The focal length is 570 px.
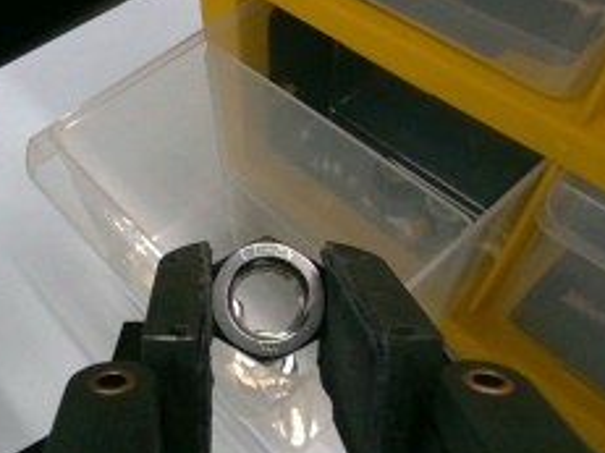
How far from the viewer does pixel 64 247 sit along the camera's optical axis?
0.27 meters

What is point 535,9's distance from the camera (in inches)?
5.92

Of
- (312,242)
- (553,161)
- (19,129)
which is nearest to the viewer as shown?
(553,161)

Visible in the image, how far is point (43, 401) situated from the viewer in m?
0.22

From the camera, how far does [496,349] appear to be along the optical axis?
218mm

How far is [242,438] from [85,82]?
24.1cm

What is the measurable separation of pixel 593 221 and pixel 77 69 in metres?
0.30

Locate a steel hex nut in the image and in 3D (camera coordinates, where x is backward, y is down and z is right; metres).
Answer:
(263, 299), at (-0.088, 0.011, -0.006)

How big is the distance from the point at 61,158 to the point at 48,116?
17.8cm

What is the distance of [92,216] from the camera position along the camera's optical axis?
16.5 centimetres

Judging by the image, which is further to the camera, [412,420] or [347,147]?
[347,147]

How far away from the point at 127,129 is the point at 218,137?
5.2 centimetres

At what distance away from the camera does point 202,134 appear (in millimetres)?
238

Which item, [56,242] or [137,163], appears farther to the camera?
[56,242]

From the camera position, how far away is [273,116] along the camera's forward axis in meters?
0.20

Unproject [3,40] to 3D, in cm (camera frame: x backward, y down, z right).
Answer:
(-98.8, -34.2, -54.5)

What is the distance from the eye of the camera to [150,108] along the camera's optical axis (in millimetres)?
204

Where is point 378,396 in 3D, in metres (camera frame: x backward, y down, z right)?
(-0.075, 0.022, 0.010)

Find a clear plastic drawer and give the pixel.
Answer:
(189, 163)
